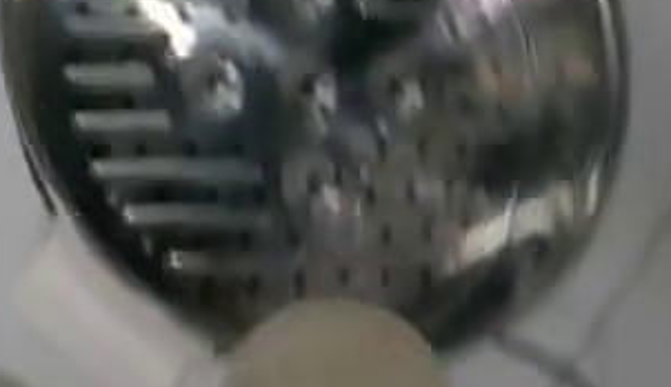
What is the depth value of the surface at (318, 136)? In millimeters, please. It's roughly 396 mm from the lens.
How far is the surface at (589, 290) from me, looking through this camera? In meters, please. 0.603 m or so.
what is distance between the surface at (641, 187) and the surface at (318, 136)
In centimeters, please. It comes to 35.6 cm.
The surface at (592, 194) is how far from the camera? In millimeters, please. It's about 395 mm away.
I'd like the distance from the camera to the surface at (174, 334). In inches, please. Maybe 19.2 in.
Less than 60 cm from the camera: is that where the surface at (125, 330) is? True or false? True.
